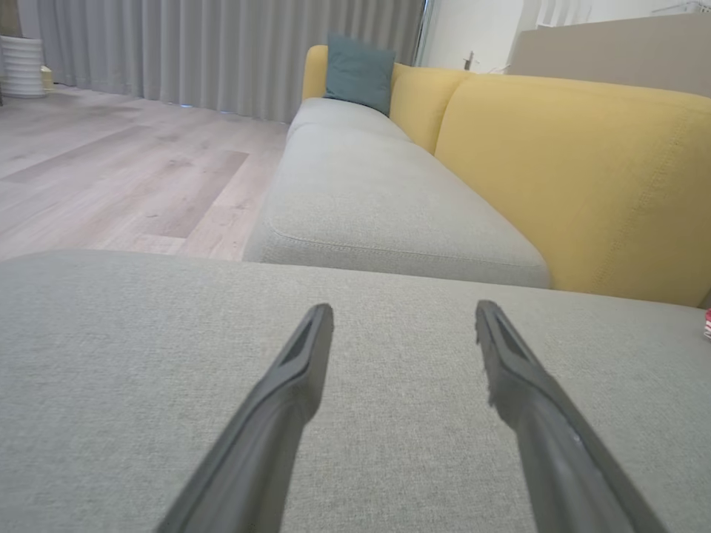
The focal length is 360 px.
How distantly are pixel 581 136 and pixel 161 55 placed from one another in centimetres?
363.8

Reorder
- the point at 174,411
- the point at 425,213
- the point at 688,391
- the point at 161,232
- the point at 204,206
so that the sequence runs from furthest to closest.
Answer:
the point at 204,206 → the point at 161,232 → the point at 425,213 → the point at 688,391 → the point at 174,411

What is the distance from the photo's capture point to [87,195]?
1407 millimetres

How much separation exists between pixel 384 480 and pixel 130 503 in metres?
0.128

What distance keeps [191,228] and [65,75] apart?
10.113ft

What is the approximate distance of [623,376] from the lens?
0.981ft

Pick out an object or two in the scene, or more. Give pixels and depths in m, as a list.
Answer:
- yellow backrest [595, 170]: 0.634 m

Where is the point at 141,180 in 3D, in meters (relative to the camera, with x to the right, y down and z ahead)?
(-0.893, -0.358, 1.633)

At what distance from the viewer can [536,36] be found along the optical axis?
144.3 cm

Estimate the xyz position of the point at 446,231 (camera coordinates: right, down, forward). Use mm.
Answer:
(167, -65, 656)

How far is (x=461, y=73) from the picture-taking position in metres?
1.545

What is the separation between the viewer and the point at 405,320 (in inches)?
13.31

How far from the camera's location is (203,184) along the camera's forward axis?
172.3cm

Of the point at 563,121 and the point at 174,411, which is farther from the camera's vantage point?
the point at 563,121

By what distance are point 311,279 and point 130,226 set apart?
1105 mm

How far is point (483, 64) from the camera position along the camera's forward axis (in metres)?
1.932

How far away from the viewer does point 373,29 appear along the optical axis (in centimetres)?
327.1

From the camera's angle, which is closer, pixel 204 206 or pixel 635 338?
pixel 635 338
